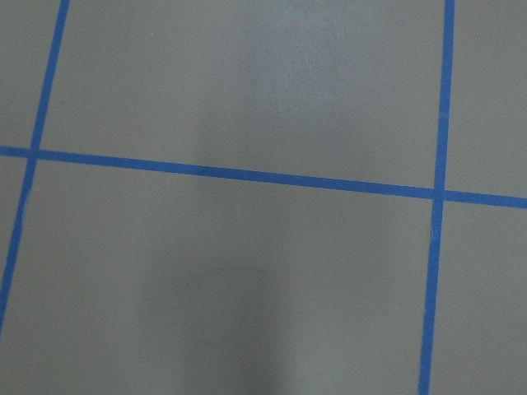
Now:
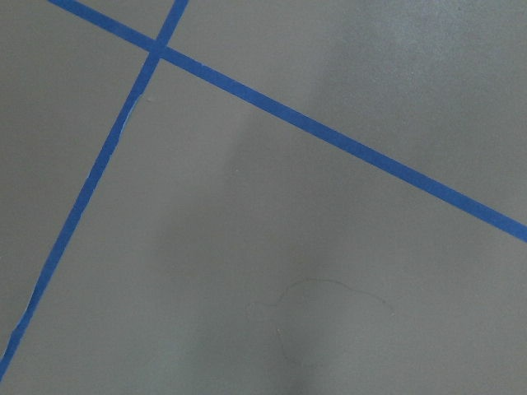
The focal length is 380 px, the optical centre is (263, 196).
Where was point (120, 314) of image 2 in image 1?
[35, 340]
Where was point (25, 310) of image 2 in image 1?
out of view
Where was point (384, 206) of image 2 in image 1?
[218, 184]
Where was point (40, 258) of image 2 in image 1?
out of view
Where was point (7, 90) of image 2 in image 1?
out of view
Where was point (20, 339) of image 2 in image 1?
out of view
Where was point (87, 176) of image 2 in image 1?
out of view
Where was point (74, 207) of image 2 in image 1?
out of view
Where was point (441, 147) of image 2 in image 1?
[244, 129]
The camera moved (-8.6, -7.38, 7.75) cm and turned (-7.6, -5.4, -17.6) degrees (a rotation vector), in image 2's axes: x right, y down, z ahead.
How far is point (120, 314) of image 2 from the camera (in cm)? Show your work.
Match in image 1: (35, 340)
Lens distortion: small
Without the rotation = (35, 340) rotated by (7.6, 5.4, 17.6) degrees = (64, 216)
Disparity in y = 216 - 314 = -98 px
Pixels from centre = 216 - 196 = 20 px
Depth = (focal length × move down - pixels from centre × move ahead) / disparity = (380 × (-7.38) - 20 × 7.75) / (-98) = (-2804.4 - 155) / (-98) = -2959.4 / (-98) = 30.2 cm
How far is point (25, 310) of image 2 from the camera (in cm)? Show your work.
Match in image 1: out of view, so can't triangulate
Depth by eye ≈ 31.0 cm
